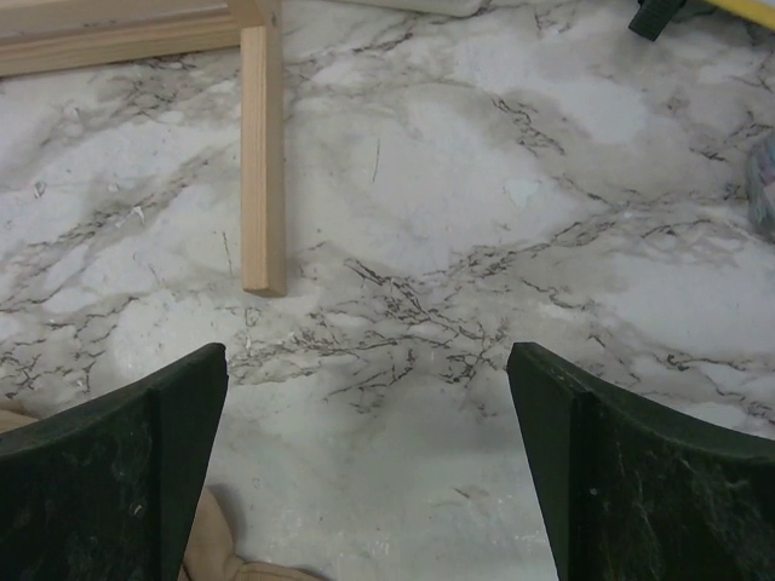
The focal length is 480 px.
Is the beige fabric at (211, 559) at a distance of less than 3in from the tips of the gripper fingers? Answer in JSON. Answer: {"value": false}
